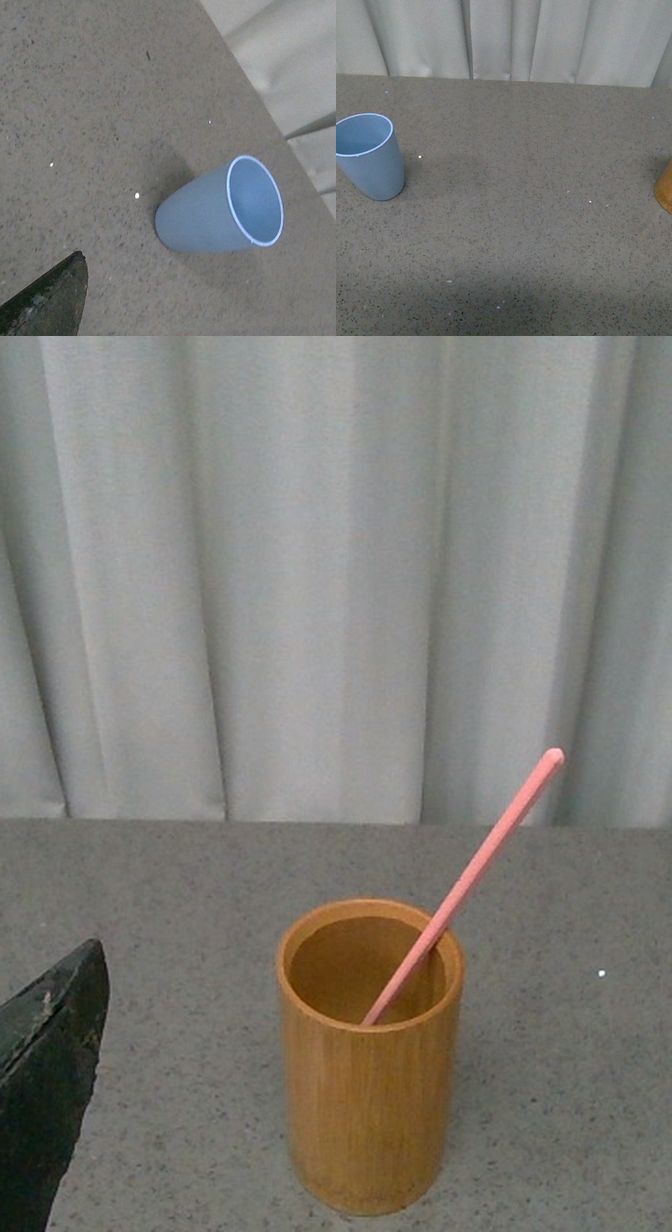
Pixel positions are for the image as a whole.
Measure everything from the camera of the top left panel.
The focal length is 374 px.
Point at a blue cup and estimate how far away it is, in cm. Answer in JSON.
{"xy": [198, 217], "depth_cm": 31.1}
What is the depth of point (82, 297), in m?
0.098
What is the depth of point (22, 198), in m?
0.273
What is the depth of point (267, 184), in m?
0.346
